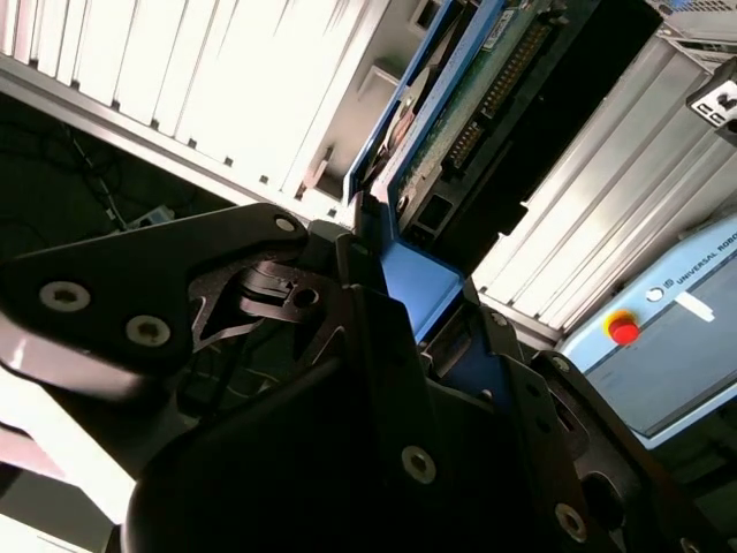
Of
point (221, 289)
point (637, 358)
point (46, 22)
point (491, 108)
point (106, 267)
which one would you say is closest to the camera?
point (106, 267)

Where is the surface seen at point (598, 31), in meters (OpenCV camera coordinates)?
(0.053, -0.055, 0.103)

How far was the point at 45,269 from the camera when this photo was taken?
69 mm

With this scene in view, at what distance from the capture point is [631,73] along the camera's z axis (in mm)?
418

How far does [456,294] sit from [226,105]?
1.279 feet

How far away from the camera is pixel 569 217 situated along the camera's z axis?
0.491m

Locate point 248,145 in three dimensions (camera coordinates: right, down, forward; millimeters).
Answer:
(-121, -131, 463)

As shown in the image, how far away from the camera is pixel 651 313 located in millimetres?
505

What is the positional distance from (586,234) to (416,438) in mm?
495

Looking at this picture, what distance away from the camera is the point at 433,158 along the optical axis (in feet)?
0.452

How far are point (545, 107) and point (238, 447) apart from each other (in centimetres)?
10.2

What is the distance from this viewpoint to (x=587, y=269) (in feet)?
1.715

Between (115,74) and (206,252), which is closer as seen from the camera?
(206,252)

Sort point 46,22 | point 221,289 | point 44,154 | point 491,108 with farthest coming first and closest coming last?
point 44,154
point 46,22
point 491,108
point 221,289

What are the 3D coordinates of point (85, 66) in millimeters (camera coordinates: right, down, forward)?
(-268, -198, 429)

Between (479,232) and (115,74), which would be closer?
(479,232)

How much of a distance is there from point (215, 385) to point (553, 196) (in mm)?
1550

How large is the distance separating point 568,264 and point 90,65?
1.759ft

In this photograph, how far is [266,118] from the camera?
44.9 centimetres

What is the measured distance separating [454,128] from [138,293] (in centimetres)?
9.5

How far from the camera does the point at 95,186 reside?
4.496 feet

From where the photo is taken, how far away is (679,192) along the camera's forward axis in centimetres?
47.3

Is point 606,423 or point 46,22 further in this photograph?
point 46,22
